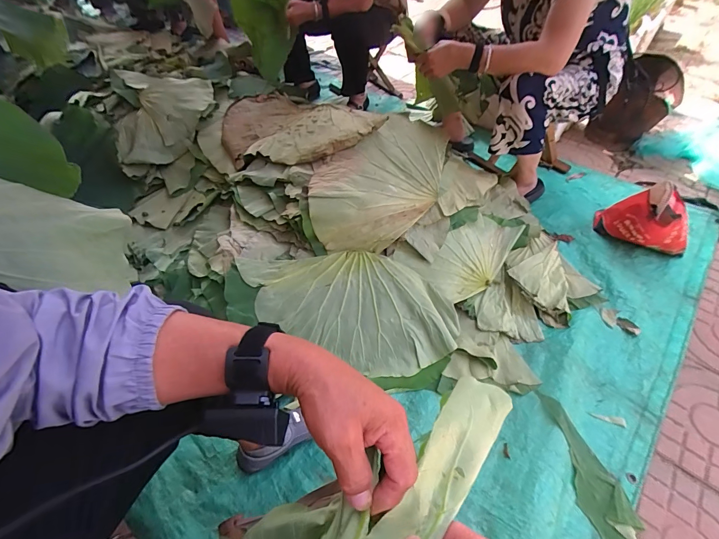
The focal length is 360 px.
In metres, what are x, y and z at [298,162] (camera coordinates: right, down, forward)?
(-0.179, -0.314, 1.057)

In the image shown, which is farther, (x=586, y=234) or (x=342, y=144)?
(x=586, y=234)

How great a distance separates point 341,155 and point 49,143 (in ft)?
2.23

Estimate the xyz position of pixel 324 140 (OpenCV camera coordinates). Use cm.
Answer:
(-10.4, -38.3, 106.2)

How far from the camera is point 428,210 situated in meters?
0.97

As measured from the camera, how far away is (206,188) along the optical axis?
4.182 ft

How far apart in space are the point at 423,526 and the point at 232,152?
1.25 metres

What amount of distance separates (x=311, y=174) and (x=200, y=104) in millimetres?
584

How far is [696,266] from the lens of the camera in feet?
3.65

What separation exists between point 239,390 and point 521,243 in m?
0.97

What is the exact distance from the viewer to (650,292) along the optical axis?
1049 millimetres

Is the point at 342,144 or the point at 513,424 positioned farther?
the point at 342,144

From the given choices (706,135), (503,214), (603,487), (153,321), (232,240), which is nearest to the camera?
(153,321)

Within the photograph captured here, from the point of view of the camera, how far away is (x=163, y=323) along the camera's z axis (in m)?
0.32

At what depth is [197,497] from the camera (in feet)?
2.35

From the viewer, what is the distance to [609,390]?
0.86 meters

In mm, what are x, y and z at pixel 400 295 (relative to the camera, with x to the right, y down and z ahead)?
(106, 66, 917)

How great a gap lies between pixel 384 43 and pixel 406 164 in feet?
2.53

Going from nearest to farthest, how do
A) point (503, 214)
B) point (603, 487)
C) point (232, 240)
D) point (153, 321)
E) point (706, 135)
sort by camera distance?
point (153, 321) < point (603, 487) < point (232, 240) < point (503, 214) < point (706, 135)

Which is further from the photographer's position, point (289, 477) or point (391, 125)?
point (391, 125)

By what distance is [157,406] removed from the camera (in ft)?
1.05

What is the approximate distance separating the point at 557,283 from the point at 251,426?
38.16 inches

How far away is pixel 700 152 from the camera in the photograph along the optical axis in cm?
139.9
